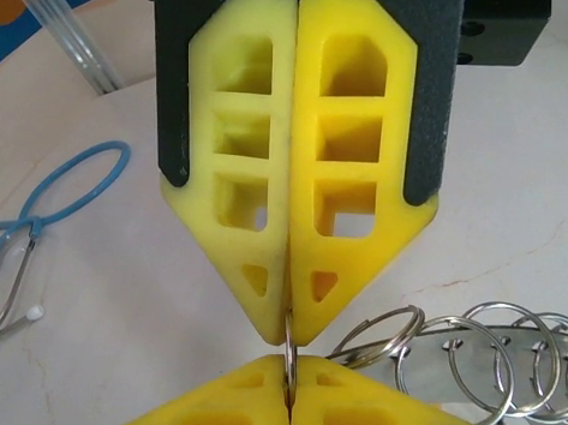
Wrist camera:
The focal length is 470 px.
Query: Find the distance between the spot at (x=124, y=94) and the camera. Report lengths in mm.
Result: 756
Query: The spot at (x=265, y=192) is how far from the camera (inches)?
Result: 3.6
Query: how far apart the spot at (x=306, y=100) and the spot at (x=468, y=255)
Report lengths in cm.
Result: 22.1
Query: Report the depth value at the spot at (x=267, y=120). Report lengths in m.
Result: 0.083
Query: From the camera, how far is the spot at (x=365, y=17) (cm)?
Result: 7.5
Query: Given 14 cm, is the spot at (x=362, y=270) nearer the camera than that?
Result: yes
